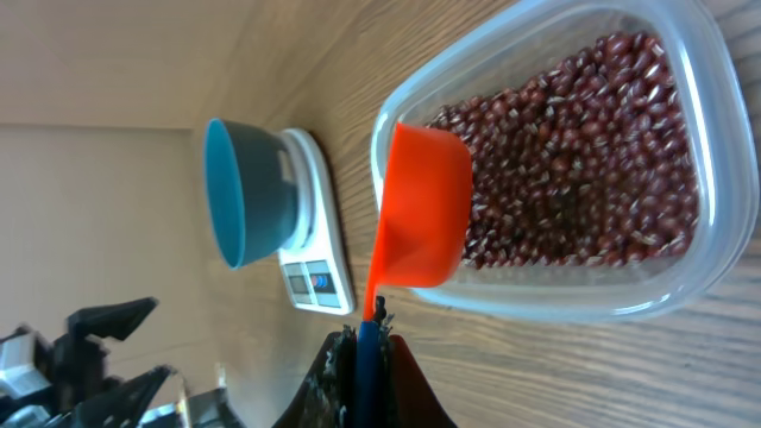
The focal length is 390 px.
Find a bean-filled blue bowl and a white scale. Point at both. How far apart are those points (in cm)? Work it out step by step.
Bean-filled blue bowl: pixel (250, 190), depth ≈ 36.3 cm
White scale: pixel (313, 262), depth ≈ 44.4 cm
Difference across the image ≈ 9.0 cm
Depth difference = 44.4 - 36.3 = 8.1 cm
Straight-line distance = √(difference across the image² + depth difference²) = √(9.0² + 8.1²) = 12.1 cm
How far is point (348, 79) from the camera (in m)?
0.377
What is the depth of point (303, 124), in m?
0.475
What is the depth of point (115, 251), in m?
1.017
